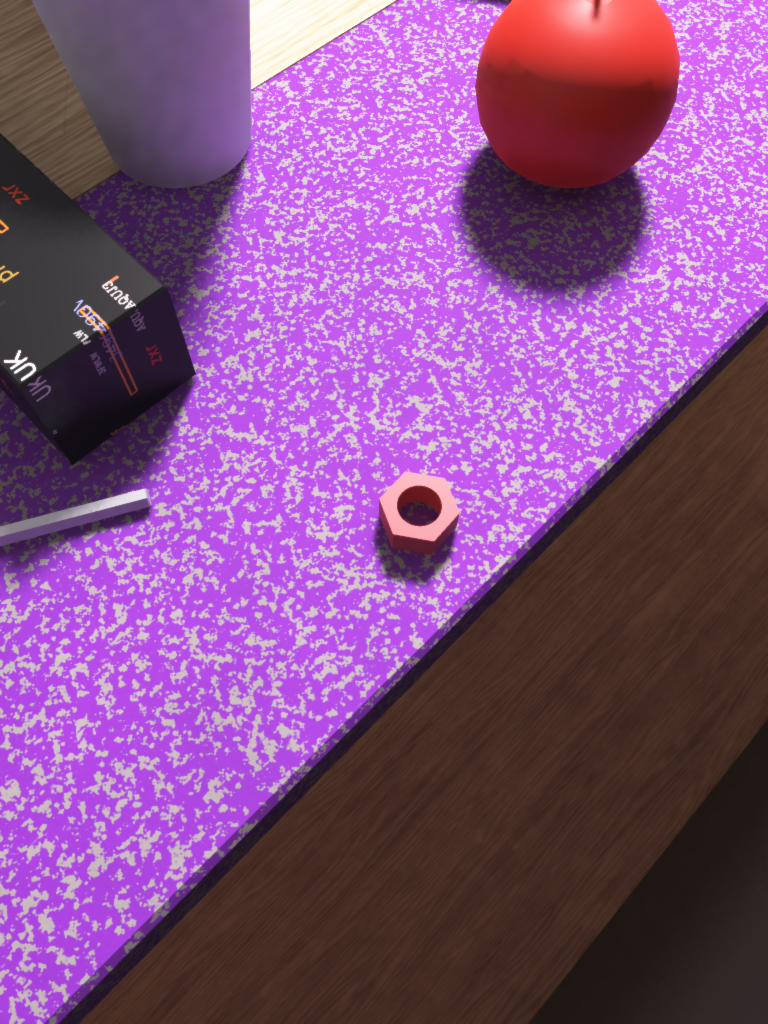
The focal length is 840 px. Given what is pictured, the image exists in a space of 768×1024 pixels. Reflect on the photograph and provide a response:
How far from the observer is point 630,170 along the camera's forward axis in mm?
295

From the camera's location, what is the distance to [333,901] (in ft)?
2.628

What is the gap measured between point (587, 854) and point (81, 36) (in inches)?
31.63

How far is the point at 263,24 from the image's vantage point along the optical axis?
12.75 inches

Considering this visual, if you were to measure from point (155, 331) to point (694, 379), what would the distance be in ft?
0.531

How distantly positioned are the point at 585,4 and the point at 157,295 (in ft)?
0.492

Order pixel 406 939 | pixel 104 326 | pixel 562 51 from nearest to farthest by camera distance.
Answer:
1. pixel 104 326
2. pixel 562 51
3. pixel 406 939

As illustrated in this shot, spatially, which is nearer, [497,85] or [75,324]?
[75,324]

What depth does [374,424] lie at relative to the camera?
0.250 m

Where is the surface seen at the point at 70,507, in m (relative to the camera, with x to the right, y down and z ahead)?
(-0.089, -0.001, 0.238)

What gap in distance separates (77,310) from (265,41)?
0.553ft

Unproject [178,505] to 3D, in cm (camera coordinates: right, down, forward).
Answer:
(-5.8, -0.2, 23.8)

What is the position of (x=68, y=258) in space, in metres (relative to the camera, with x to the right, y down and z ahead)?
(-0.083, -0.067, 0.222)

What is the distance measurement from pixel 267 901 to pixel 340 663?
0.676m

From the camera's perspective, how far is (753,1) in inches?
13.19

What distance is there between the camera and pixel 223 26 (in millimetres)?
241

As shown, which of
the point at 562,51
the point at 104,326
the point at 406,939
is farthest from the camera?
the point at 406,939

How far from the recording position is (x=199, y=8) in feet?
0.754

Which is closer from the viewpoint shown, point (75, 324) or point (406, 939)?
point (75, 324)

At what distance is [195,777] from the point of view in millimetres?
207

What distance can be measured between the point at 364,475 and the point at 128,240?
118 millimetres

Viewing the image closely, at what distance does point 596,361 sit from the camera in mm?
261
